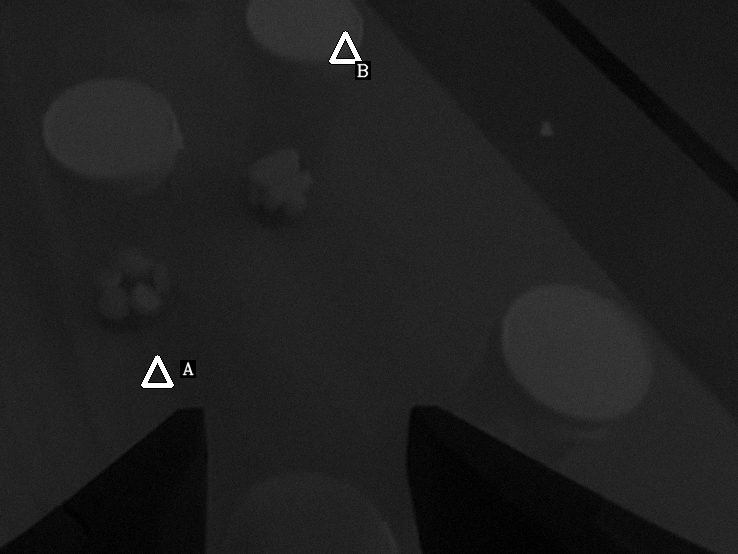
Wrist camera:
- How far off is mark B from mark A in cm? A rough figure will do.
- about 9 centimetres
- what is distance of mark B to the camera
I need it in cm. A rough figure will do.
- about 16 centimetres
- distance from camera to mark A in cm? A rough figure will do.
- about 18 centimetres
